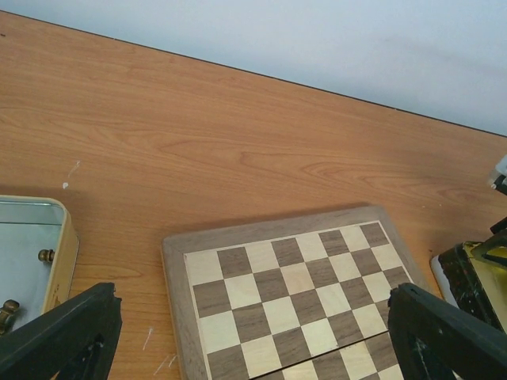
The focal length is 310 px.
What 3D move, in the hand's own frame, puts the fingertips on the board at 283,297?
2.9 centimeters right, then 15.2 centimeters down, then 16.2 centimeters forward
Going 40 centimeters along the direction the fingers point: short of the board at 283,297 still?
No
